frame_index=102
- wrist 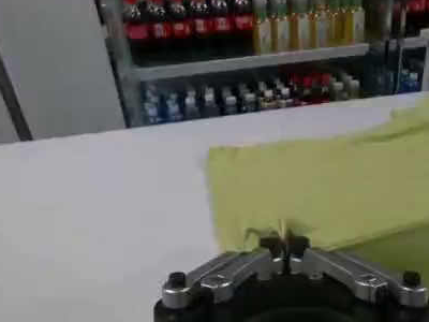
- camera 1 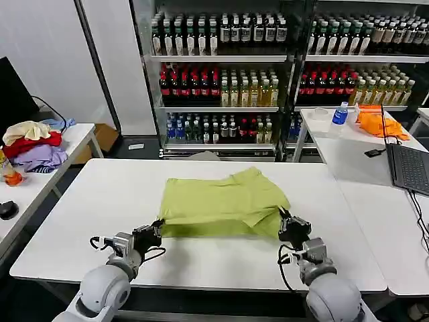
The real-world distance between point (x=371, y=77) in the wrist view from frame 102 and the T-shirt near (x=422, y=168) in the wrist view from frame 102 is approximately 1.04 m.
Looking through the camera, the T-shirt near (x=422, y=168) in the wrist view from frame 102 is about 0.40 m away.
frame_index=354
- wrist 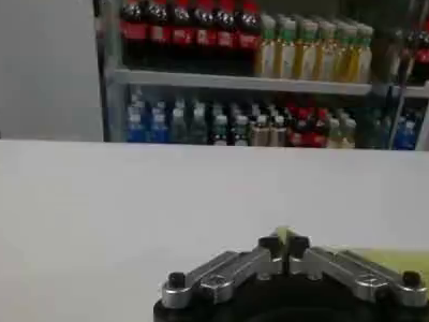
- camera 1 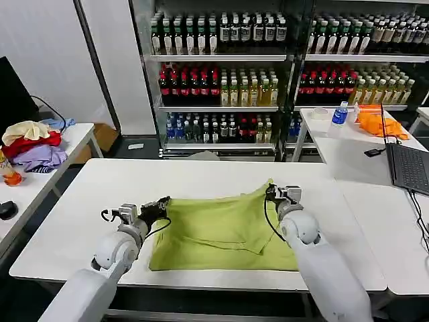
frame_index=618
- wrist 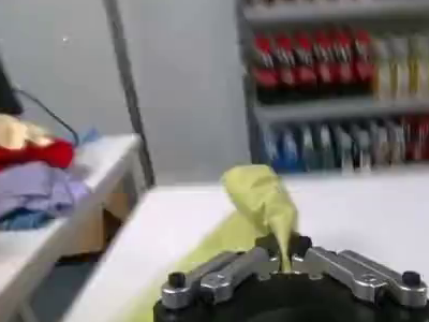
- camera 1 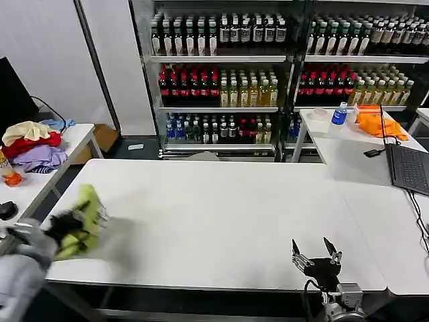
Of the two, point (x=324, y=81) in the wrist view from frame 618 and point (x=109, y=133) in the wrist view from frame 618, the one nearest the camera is point (x=324, y=81) in the wrist view from frame 618.
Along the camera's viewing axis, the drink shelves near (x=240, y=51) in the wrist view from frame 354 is 1.18 m out.
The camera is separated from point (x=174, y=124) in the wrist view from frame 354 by 1.24 m.
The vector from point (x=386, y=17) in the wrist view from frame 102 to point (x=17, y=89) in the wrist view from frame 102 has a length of 1.70 m.
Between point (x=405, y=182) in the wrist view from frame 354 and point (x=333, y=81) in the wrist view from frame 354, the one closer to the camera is point (x=405, y=182) in the wrist view from frame 354.
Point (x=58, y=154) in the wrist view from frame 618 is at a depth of 0.76 m.
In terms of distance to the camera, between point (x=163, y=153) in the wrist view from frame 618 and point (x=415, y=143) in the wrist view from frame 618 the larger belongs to point (x=163, y=153) in the wrist view from frame 618.
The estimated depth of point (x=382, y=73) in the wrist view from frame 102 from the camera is 1.24 m.
